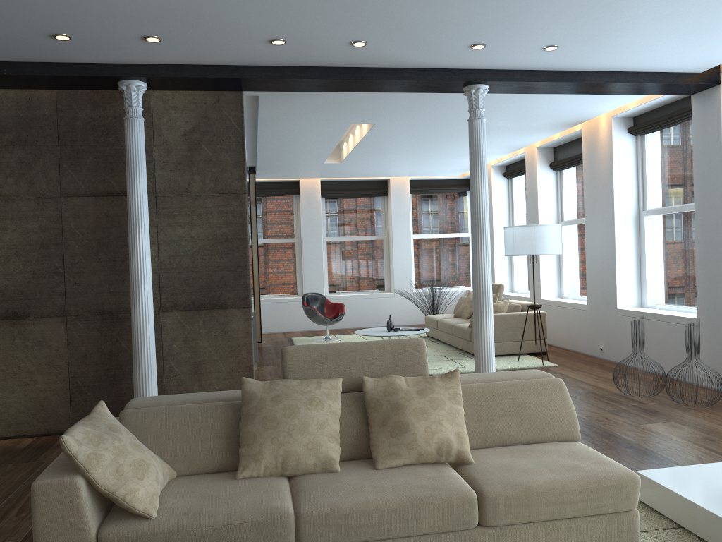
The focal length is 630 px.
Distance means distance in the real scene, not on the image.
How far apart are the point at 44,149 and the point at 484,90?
3.81 meters

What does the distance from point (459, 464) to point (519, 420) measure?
1.53ft

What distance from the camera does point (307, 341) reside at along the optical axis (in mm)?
10628

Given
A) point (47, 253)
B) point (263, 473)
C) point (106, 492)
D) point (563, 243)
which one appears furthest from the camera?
point (563, 243)

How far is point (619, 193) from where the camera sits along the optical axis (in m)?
7.61

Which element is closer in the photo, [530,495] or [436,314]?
[530,495]

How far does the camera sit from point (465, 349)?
875 centimetres

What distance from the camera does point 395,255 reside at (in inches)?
500

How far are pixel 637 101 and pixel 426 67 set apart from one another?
3.11 metres

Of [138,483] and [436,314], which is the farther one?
[436,314]

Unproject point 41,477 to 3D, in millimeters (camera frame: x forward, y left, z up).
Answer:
(2437, 1244, -804)

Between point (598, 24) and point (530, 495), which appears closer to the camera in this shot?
point (530, 495)

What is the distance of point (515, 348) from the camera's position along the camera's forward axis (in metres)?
8.37

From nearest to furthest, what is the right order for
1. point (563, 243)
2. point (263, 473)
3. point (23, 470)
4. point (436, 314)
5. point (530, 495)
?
point (530, 495)
point (263, 473)
point (23, 470)
point (563, 243)
point (436, 314)

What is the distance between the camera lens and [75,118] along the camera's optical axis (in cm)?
526

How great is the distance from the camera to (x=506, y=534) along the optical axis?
2.71m

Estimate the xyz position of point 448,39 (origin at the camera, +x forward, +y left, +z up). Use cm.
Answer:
(464, -65, 172)

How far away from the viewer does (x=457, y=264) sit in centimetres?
1326

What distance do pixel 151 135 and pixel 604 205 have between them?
5429mm

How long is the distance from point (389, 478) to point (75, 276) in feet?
11.9

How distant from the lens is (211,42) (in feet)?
14.9

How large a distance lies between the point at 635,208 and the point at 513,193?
3.81 m

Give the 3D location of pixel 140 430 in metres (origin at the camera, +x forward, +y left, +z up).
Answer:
(3.02, 1.07, -0.77)
